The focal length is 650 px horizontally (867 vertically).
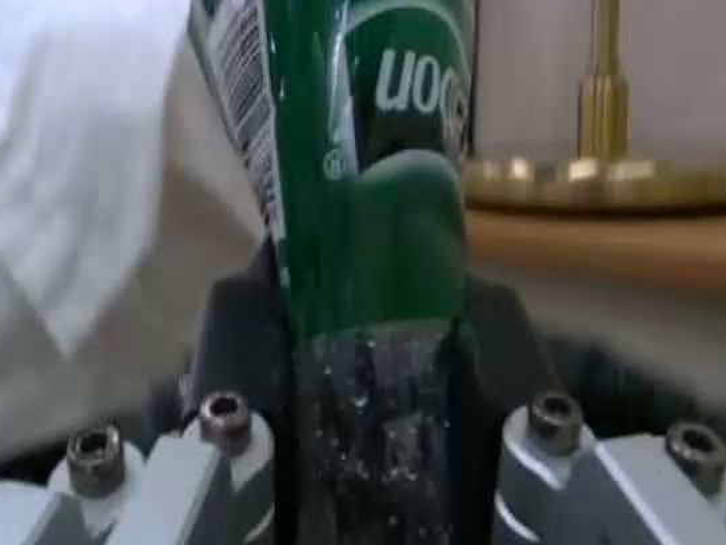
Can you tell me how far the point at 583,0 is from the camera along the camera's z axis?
0.779m

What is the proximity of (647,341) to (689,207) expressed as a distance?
0.303 feet

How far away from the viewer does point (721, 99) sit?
70.4cm

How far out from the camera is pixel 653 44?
744mm

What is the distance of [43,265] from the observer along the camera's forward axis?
1.306 feet

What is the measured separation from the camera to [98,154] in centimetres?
39.5

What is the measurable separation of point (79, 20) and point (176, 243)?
0.138 metres

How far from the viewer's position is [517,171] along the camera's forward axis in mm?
454

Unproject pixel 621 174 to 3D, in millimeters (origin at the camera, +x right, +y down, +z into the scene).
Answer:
(154, -44, 410)

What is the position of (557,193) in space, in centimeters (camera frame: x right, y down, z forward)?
(12.2, -3.8, 42.8)

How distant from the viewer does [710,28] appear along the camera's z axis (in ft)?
2.316

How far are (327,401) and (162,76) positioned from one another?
1.086 feet

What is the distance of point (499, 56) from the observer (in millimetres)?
864

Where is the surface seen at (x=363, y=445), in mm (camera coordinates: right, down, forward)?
(0, 22, 109)

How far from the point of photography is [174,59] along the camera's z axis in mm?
403

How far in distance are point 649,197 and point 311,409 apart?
0.353 meters
